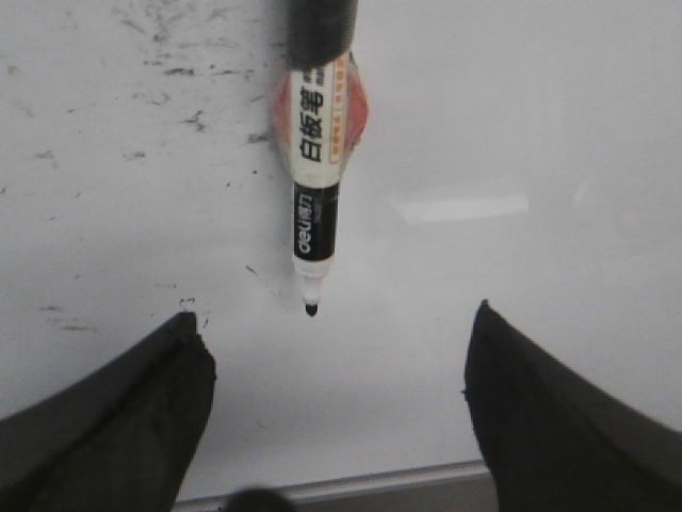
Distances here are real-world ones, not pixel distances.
direct distance the point at (489, 155)–the point at (111, 250) - 0.14 metres
the point at (94, 432) distance from the point at (187, 296) - 0.15 metres
direct distance the point at (10, 79)–the point at (201, 202) - 0.07 metres
the point at (94, 432) z distance from camera - 0.07 metres
distance from camera to the point at (396, 478) - 0.30 metres
the point at (10, 79)-the point at (111, 250) closer to camera - The point at (10, 79)
depth to the point at (201, 202) - 0.19 metres
